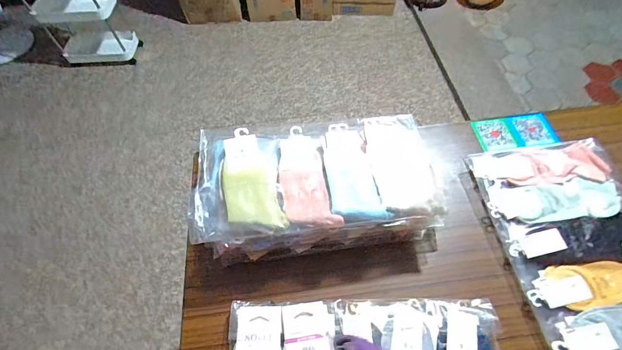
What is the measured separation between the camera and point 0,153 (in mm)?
1767

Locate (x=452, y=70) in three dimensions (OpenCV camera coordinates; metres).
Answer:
(0.830, -0.613, 1.946)

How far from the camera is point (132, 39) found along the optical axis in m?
2.062

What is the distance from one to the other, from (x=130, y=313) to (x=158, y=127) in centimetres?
93.1

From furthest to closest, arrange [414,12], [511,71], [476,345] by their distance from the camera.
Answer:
[414,12] → [511,71] → [476,345]

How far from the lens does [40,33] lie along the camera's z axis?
2.149 metres

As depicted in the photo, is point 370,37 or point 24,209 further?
point 370,37

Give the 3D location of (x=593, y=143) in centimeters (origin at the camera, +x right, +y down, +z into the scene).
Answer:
(58.6, -6.5, 68.3)

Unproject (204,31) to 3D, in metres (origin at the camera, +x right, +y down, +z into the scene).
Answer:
(-0.689, -0.931, 2.166)

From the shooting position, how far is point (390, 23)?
2108 millimetres

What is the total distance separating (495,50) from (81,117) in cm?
238.2

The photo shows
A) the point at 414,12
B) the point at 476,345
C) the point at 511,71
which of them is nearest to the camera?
the point at 476,345

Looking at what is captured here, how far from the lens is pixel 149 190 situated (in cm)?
159.0

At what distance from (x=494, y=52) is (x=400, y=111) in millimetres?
705

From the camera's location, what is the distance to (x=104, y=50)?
2.054 metres

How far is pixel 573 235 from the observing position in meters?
0.594

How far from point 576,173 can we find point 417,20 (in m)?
1.728

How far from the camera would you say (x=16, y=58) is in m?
2.130

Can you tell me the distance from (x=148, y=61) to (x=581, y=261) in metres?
2.226

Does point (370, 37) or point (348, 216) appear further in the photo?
point (370, 37)

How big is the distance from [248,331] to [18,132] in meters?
2.020

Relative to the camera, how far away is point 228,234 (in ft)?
1.901
